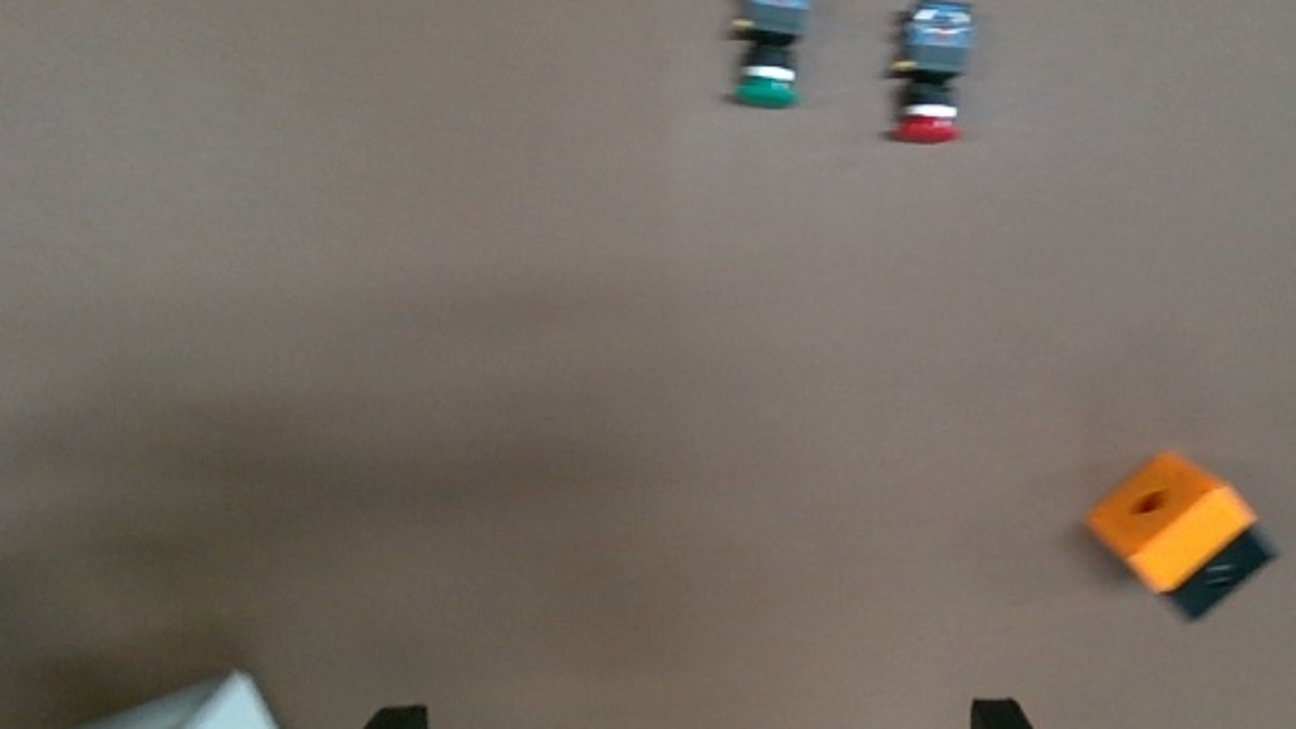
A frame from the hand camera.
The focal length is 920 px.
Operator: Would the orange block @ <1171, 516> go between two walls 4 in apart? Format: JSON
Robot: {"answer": true}
